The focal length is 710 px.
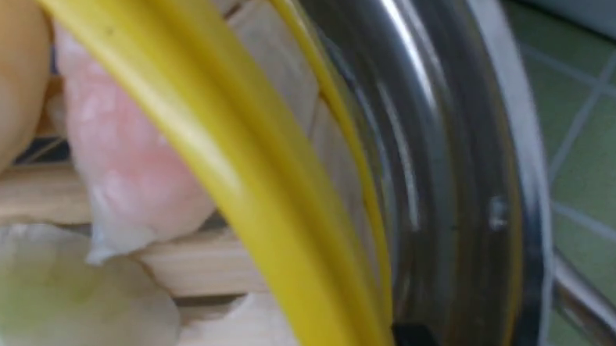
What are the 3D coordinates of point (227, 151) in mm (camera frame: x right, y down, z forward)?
(-7, -2, 66)

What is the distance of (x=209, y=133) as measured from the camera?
0.214 ft

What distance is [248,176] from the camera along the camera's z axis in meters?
0.067

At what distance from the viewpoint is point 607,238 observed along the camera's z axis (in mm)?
204

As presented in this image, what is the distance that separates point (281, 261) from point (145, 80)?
0.071ft

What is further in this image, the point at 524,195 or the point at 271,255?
the point at 524,195

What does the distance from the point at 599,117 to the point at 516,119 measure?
0.261 feet

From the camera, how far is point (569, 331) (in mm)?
202

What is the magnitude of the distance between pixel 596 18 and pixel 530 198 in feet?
0.313

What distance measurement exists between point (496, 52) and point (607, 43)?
87 millimetres

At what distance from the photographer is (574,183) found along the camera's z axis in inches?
8.21

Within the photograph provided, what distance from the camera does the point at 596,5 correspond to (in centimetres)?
20.5

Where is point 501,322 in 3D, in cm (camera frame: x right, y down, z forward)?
(4.0, 3.1, 14.6)

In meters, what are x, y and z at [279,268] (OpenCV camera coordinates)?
(-0.003, 0.010, 0.071)

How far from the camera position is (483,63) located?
5.74 inches

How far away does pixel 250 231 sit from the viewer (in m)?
0.069

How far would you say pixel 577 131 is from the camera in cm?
21.0
